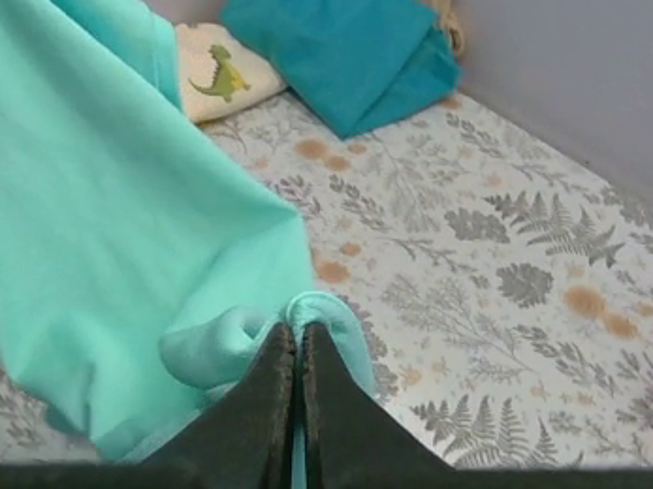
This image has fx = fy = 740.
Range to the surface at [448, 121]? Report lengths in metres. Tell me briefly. Roughly 0.943 metres.
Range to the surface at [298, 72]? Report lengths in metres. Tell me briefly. Roughly 0.930 metres.
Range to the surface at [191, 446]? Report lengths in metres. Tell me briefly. Roughly 0.083 metres.
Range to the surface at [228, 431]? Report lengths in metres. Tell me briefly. Roughly 0.088 metres.
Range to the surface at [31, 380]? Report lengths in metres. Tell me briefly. Roughly 0.320 metres.
